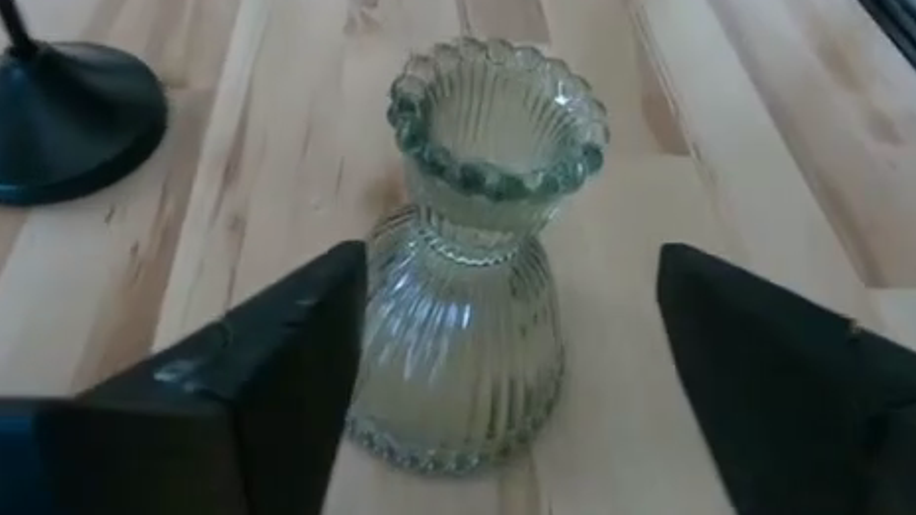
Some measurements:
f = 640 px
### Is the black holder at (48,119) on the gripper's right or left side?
left

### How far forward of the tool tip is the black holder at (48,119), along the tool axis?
0.089 metres

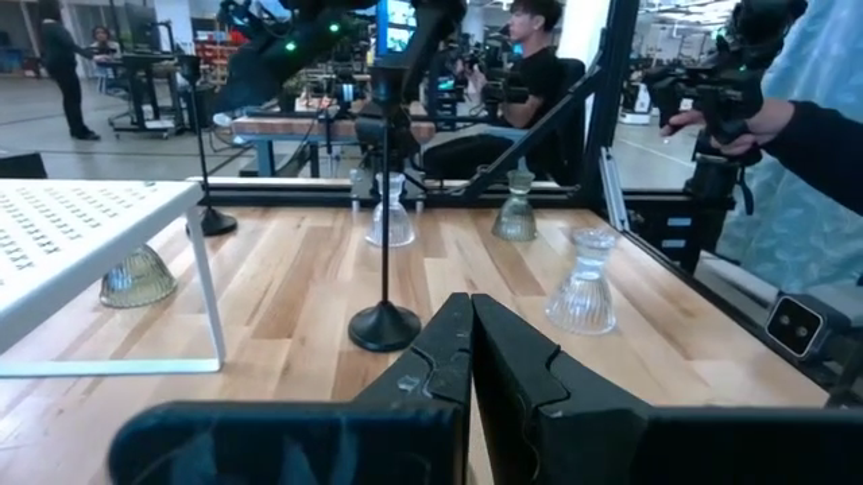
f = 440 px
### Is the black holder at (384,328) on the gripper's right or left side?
left

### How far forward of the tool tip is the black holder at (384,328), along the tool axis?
0.255 metres

